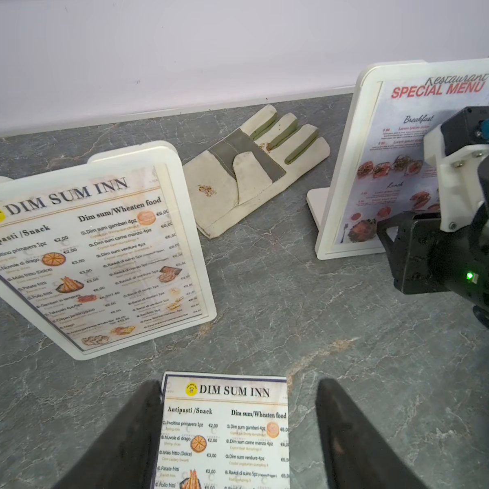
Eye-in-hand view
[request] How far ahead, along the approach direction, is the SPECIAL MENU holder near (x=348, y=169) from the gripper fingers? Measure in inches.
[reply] 8.5 in ahead.
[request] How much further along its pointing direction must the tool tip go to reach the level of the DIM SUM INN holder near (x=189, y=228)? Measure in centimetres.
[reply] Something like 15.0 cm.
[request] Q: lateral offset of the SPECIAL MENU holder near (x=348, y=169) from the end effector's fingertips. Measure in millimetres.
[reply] Approximately 117 mm to the right.
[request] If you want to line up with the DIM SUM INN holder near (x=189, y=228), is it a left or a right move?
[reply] Left, judging by the image.
